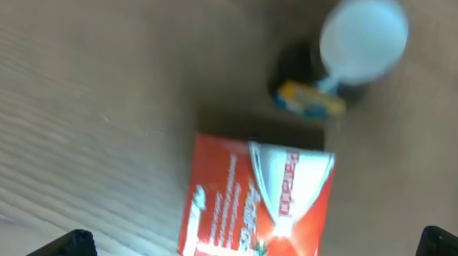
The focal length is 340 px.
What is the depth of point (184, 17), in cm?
23.8
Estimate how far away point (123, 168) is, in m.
0.223
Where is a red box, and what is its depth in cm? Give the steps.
Location: (260, 203)
Endpoints: (186, 193), (326, 215)
Apparent size = sqrt((326 - 186)^2 + (215 - 193)^2) = 142 px
Physical size: about 8.2 cm
Distance from the camera = focal length * physical size / apparent size = 340 * 8.2 / 142 = 19.6 cm
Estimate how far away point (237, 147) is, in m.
0.199
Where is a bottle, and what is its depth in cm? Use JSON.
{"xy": [361, 37], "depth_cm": 13.0}
